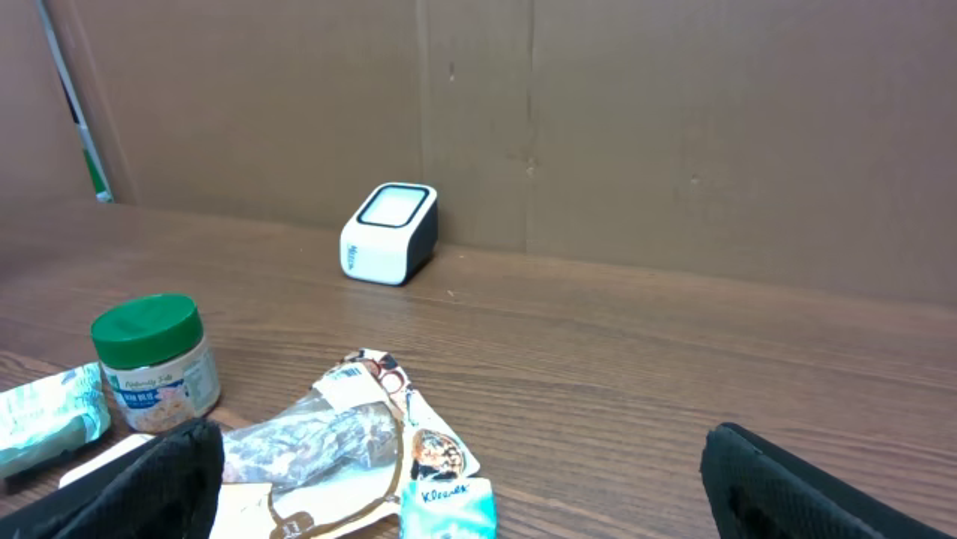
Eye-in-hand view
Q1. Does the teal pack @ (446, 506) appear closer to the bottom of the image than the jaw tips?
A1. Yes.

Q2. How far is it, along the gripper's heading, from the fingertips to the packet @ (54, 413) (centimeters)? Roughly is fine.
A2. 19 cm.

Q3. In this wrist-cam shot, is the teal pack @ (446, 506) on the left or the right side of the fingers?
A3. Left.

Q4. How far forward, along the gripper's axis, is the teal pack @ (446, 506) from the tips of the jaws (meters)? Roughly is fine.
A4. 0.12 m.

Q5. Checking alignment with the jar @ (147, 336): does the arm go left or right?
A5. Left.

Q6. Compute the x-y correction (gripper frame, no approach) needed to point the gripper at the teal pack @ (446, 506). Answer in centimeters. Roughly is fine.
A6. 2 cm left; 16 cm down.

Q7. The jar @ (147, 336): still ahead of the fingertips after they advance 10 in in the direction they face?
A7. No.

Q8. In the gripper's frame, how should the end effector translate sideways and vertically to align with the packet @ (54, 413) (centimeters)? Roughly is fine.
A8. 29 cm left; 16 cm down.

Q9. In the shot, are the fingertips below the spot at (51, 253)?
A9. Yes.

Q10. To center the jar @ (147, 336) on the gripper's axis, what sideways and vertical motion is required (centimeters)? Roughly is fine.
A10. 22 cm left; 11 cm down.

